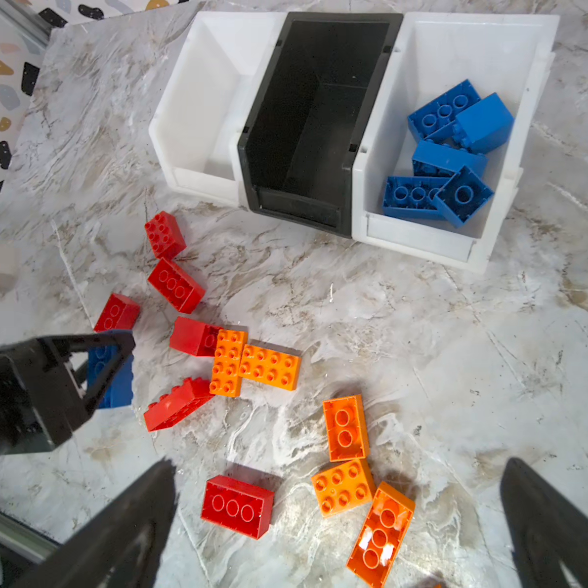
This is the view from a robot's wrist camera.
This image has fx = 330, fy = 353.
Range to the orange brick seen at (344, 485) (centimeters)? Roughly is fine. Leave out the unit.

28

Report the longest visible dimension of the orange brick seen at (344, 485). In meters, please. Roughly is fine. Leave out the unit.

0.05

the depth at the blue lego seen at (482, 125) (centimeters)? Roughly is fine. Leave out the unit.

29

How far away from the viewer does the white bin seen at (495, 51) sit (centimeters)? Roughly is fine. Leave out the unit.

28

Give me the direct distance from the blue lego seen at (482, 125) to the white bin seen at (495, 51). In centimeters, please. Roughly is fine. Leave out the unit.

5

